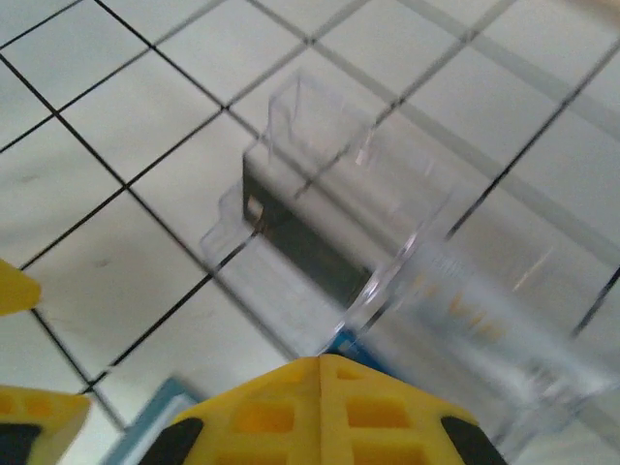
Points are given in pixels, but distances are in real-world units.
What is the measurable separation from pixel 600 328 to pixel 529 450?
0.299ft

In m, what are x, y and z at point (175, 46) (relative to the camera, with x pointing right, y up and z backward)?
(-0.118, 0.168, -0.336)

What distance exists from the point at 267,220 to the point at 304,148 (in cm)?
9.9

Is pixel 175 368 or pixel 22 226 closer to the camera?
pixel 175 368

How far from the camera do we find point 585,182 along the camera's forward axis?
282 millimetres

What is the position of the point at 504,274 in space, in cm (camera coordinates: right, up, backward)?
(13.1, -2.6, -25.7)

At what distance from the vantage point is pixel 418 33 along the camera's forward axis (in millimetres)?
338

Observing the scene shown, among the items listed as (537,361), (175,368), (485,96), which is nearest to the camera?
(537,361)

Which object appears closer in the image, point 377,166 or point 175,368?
point 175,368

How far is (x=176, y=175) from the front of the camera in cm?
29.0

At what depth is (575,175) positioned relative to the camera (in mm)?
284

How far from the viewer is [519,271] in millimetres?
258

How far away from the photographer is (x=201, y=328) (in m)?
0.248

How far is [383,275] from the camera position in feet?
0.619

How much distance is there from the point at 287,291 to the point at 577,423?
19.2 cm

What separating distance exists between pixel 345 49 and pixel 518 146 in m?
0.165

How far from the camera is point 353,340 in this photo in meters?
0.199

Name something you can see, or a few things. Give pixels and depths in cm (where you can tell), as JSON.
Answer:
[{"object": "blue card", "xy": [354, 347], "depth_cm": 20.2}, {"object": "clear tray", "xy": [329, 194]}]
